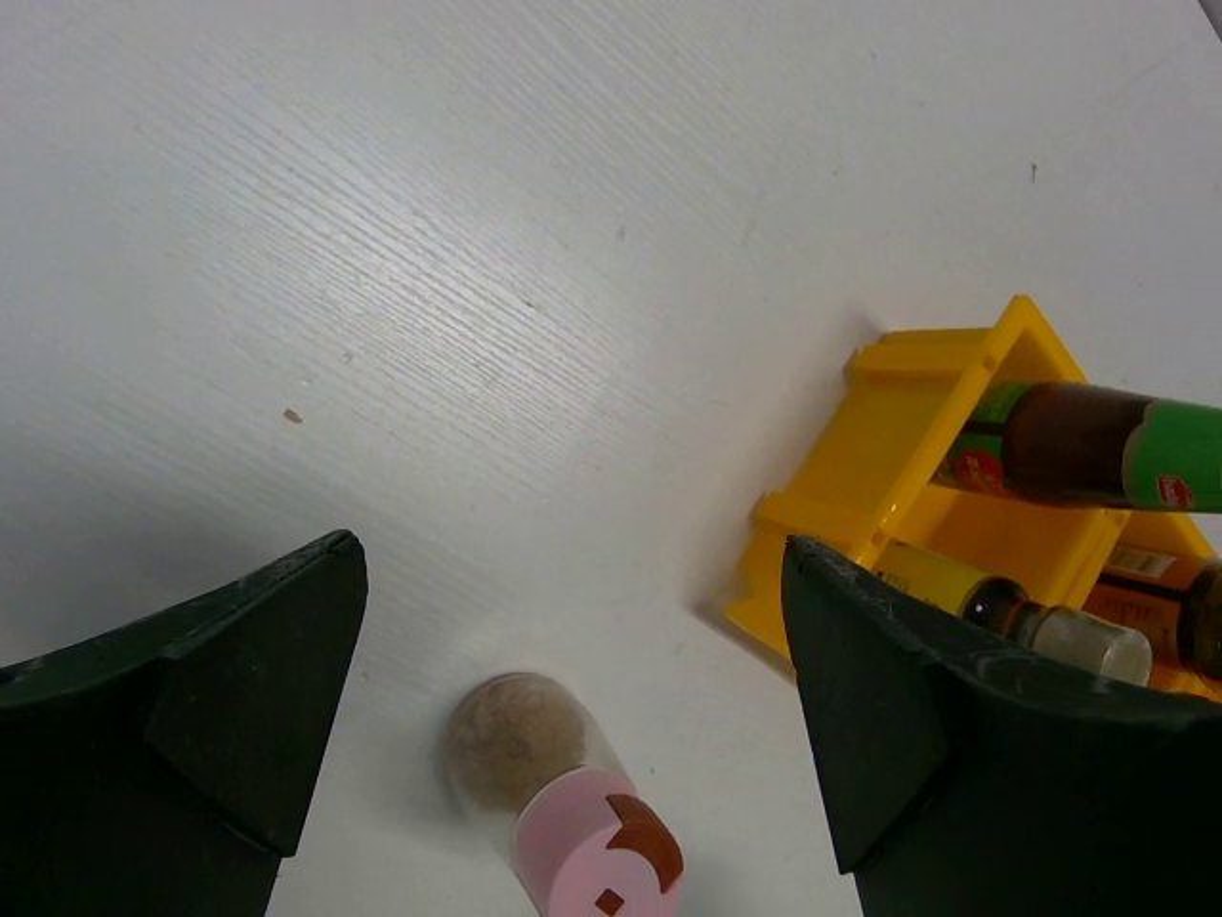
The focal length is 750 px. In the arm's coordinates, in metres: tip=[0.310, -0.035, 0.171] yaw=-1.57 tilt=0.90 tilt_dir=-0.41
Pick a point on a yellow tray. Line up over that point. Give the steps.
Yellow tray: at (863, 491)
Going straight down, the gripper lands at: (403, 479)
Gap right in the picture ≈ 0.176 m
Gap up in the picture ≈ -0.007 m
Picture right, in the arm's axes = (cos(yaw), sin(yaw)) = (cos(-1.57), sin(-1.57)) = (0.001, -1.000)
Picture up, in the arm's axes = (-sin(yaw), cos(yaw)) = (1.000, 0.001)
Move = gap right * picture right + gap up * picture up = 0.176 * (0.001, -1.000) + (-0.007) * (1.000, 0.001) = (-0.007, -0.176) m
Goal = tip + move = (0.310, -0.035) + (-0.007, -0.176) = (0.303, -0.211) m
Length of the move = sqrt((-0.007)^2 + (-0.176)^2) = 0.176 m
Lined up before the move (within 0.02 m)? 0.176 >= 0.02, so no
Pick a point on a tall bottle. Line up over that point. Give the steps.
Tall bottle: at (1062, 444)
Going straight down, the gripper lands at: (403, 479)
Gap right in the picture ≈ 0.224 m
Gap up in the picture ≈ 0.014 m
Picture right, in the arm's axes = (cos(yaw), sin(yaw)) = (cos(-1.57), sin(-1.57)) = (0.001, -1.000)
Picture up, in the arm's axes = (-sin(yaw), cos(yaw)) = (1.000, 0.001)
Move = gap right * picture right + gap up * picture up = 0.224 * (0.001, -1.000) + 0.014 * (1.000, 0.001) = (0.014, -0.224) m
Goal = tip + move = (0.310, -0.035) + (0.014, -0.224) = (0.324, -0.259) m
Length of the move = sqrt(0.014^2 + (-0.224)^2) = 0.224 m
Lined up before the move (within 0.02 m)? 0.224 >= 0.02, so no
